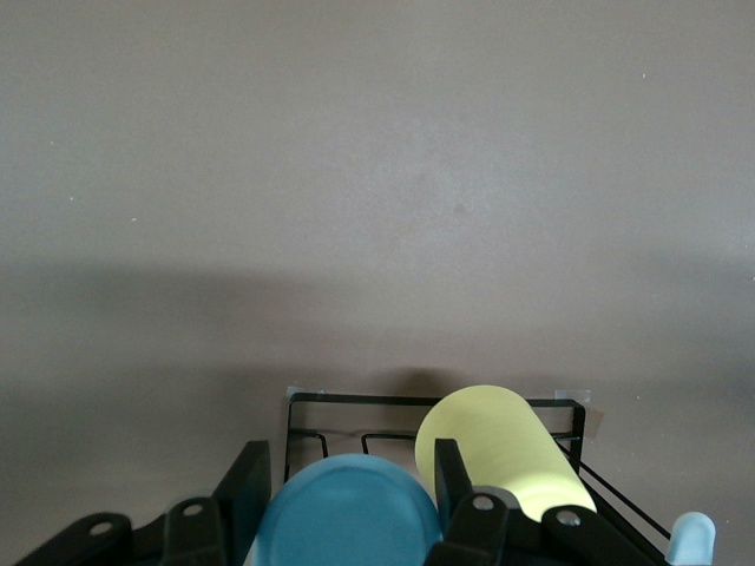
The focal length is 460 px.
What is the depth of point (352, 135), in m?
0.32
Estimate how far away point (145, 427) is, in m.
0.32
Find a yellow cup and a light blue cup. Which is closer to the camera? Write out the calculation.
Yellow cup: pixel (501, 448), depth ≈ 21.4 cm
Light blue cup: pixel (348, 513), depth ≈ 12.4 cm
Compare the depths: 12.4 < 21.4
Closer to the camera: light blue cup
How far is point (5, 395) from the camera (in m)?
0.30
